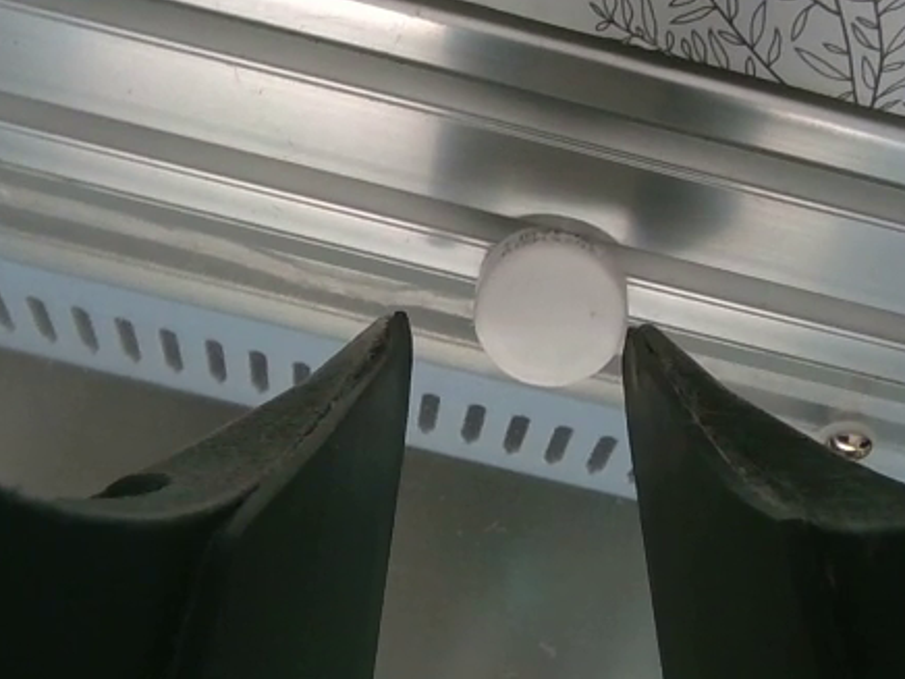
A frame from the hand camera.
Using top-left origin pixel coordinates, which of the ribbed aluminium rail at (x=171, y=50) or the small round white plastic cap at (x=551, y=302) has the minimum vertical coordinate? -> the ribbed aluminium rail
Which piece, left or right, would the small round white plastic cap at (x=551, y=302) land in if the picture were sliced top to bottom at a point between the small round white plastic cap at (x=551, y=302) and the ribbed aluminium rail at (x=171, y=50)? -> right
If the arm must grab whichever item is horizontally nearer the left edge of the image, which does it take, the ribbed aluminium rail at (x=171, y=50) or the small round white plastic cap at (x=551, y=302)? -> the ribbed aluminium rail
